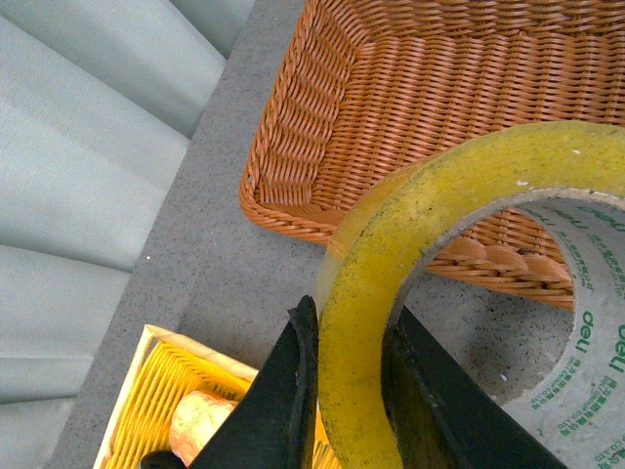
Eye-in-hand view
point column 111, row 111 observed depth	15 inches
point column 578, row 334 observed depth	5 inches
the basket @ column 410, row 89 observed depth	13 inches
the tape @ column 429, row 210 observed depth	3 inches
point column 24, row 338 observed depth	14 inches
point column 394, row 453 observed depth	3 inches
